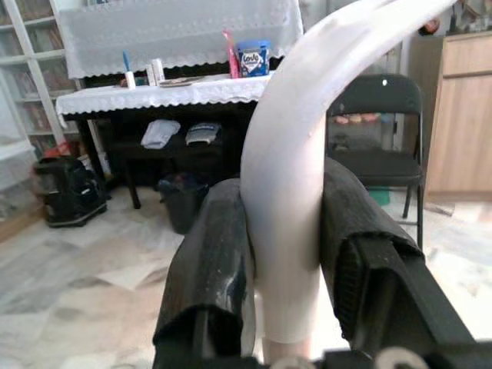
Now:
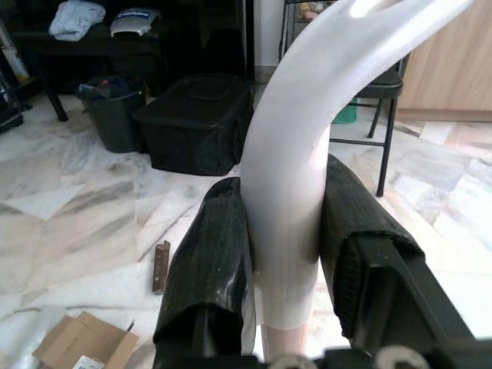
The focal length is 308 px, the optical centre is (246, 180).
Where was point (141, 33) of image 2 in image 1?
[209, 141]
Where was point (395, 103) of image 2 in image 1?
[422, 188]
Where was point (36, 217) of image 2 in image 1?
[123, 288]
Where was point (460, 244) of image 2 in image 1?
out of view
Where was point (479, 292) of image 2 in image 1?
out of view
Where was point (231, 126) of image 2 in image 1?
hidden
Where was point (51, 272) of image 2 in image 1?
[139, 334]
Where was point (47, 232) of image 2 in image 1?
[133, 300]
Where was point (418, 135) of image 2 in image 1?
[450, 215]
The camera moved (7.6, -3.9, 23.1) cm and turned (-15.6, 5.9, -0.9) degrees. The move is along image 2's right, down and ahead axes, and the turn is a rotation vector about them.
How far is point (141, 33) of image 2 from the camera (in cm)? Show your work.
Same point in image 1: (209, 141)
Lens distortion: small
With the camera's turn undone = (209, 141) rotated by (15.6, -5.9, 0.9) degrees = (173, 48)
Shift in x = 173 − 141 = 32 px
Pixels from centre = 173 − 246 = -73 px
Depth = (focal length × move right − pixels from centre × move ahead) ÷ shift = (308 × 7.6 − (-73) × 23.1) ÷ 32 = (2340.8 − (-1686.3)) ÷ 32 = 4027.1 ÷ 32 = 125.8 cm
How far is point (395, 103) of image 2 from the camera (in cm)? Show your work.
Same point in image 1: (422, 188)
Lens distortion: small
With the camera's turn undone = (422, 188) rotated by (15.6, -5.9, 0.9) degrees = (387, 107)
Shift in x = 387 − 395 = -8 px, too small to triangulate
Depth by eye ≈ 101.2 cm
